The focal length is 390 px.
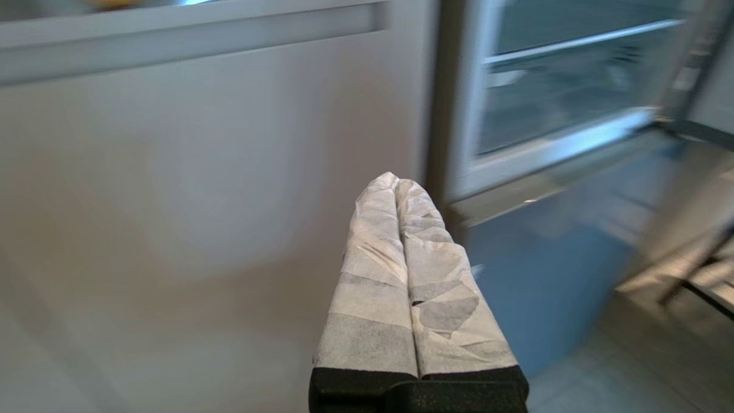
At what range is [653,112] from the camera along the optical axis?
0.841 meters

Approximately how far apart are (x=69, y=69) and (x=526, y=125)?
0.637 metres

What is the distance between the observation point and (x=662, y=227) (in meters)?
1.292

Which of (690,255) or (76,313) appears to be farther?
(690,255)

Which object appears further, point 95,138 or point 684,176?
point 684,176

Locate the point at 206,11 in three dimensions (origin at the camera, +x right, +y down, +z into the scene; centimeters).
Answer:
(-14.6, -17.8, 36.1)

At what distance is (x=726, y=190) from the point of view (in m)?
1.407

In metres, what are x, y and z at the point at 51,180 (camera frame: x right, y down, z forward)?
(-0.301, -0.025, 0.373)

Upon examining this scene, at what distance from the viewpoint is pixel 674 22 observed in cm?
73.2

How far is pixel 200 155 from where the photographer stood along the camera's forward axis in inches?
17.05

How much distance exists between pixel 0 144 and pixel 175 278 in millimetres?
232

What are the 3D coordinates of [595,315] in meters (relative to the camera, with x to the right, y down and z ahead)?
(0.685, 0.329, 1.196)

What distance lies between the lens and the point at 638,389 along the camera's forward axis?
122.4cm

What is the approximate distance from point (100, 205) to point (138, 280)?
11.7 cm

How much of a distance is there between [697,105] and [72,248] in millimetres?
1046

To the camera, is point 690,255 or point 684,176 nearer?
point 684,176

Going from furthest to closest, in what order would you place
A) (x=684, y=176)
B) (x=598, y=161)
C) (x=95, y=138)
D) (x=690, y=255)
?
1. (x=690, y=255)
2. (x=684, y=176)
3. (x=598, y=161)
4. (x=95, y=138)

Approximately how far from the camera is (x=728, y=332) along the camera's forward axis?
1.370 metres

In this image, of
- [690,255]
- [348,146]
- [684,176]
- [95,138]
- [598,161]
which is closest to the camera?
[95,138]

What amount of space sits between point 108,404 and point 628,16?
101.4cm

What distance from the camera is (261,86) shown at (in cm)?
42.7

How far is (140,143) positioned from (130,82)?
6.1cm

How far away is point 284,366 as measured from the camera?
2.404 ft
